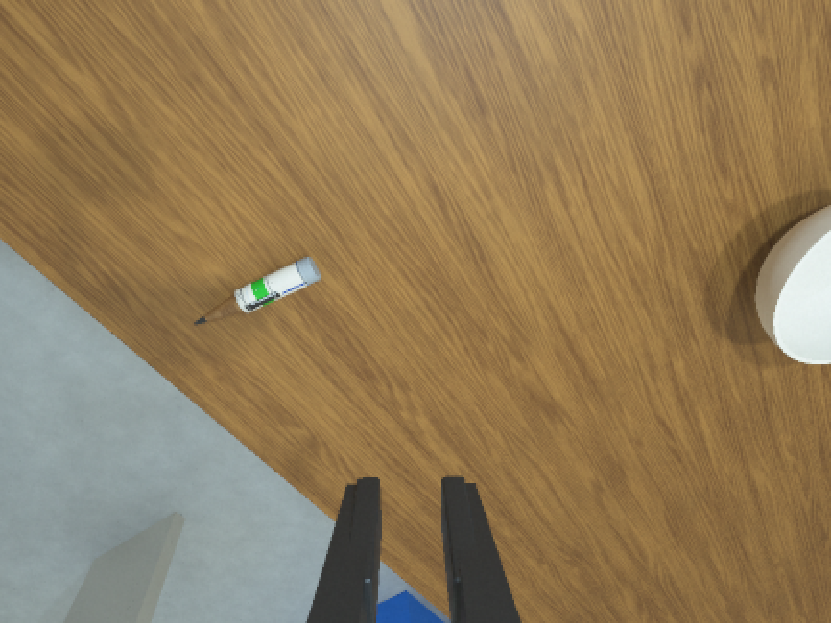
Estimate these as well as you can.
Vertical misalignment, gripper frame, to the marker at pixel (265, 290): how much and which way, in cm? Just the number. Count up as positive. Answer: 0.6
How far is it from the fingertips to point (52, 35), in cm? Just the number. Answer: 27.7
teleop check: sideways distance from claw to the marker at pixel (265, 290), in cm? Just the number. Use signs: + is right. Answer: -8.8
